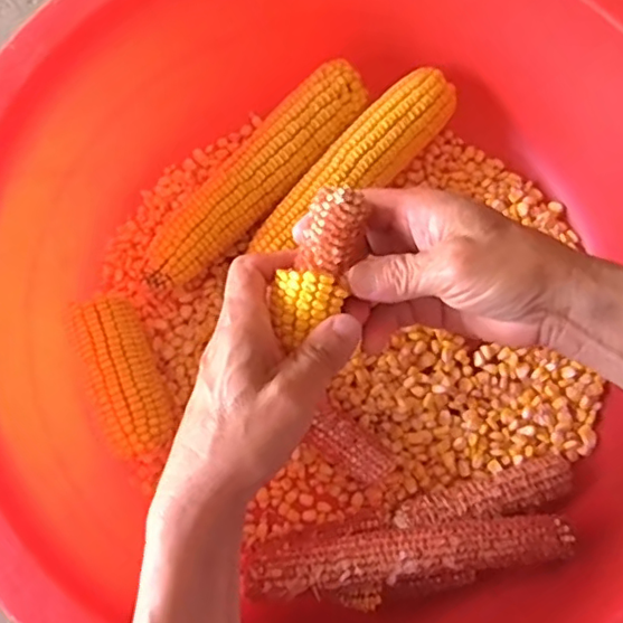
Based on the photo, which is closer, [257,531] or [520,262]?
[520,262]

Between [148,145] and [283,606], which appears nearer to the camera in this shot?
[283,606]

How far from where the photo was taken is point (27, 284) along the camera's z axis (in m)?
0.45

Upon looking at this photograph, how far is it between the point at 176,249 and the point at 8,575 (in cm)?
23.7

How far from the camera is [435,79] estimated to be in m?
0.49

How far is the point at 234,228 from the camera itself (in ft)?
1.58

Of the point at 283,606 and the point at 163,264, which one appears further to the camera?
the point at 163,264

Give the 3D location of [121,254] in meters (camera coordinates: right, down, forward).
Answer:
(-0.154, -0.045, 0.511)

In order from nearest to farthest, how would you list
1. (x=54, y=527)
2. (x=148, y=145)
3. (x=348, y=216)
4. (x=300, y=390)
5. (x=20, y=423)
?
(x=300, y=390), (x=348, y=216), (x=54, y=527), (x=20, y=423), (x=148, y=145)

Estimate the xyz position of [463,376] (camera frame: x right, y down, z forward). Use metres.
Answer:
(0.117, 0.051, 0.487)

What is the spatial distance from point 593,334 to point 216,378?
0.627ft

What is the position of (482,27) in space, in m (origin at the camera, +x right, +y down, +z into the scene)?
(0.127, -0.211, 0.476)

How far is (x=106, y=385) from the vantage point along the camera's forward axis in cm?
43.9

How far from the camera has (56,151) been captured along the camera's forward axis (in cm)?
46.0

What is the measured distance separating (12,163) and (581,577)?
452 millimetres

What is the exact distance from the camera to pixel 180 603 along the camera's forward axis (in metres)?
0.28

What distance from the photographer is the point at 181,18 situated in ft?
1.52

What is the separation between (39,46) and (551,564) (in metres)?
0.47

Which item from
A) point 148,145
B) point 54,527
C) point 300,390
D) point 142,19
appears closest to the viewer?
point 300,390

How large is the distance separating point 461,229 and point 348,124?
213 millimetres

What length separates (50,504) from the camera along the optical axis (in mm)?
381

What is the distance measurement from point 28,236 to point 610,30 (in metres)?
0.42

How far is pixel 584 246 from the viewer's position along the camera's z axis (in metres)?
0.51
